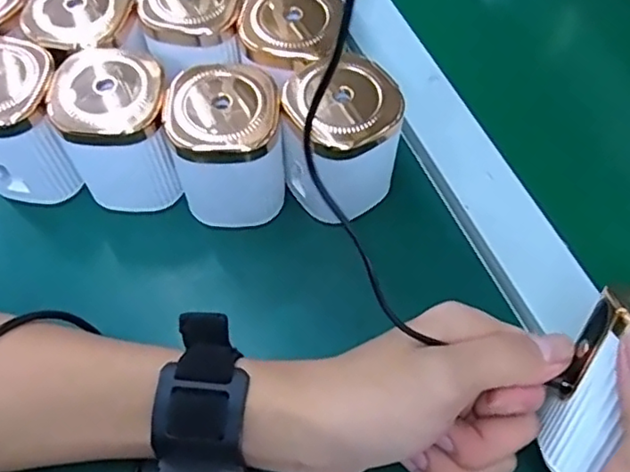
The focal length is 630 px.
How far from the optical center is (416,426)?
0.229m

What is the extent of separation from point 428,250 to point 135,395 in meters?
0.183

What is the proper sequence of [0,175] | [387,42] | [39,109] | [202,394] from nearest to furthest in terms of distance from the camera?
[202,394]
[39,109]
[0,175]
[387,42]

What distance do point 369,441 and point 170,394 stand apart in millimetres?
79

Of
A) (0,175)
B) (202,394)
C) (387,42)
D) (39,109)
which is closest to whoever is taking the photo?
(202,394)

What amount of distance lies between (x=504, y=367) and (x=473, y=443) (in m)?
0.036

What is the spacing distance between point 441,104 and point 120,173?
0.643 ft

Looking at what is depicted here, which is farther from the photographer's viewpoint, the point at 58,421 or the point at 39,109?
the point at 39,109

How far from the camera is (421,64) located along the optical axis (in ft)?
1.329

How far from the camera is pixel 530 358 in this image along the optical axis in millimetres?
242

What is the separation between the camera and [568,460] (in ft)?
0.793

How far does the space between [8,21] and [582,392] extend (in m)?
0.329

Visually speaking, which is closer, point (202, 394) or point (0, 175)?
point (202, 394)

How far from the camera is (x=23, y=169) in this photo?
336mm

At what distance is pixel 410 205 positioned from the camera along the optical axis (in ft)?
1.201

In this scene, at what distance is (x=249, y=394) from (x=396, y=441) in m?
0.059

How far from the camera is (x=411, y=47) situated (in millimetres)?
412

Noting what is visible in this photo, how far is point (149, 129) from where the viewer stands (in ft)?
0.990

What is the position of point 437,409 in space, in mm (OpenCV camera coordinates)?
(44, 63, 227)

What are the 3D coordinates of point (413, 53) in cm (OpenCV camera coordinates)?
(6.5, -12.0, 40.9)

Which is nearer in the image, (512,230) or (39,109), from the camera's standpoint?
(39,109)

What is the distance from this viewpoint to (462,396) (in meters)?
0.227

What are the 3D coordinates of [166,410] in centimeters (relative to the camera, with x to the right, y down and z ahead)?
(-5.8, 6.8, 24.4)
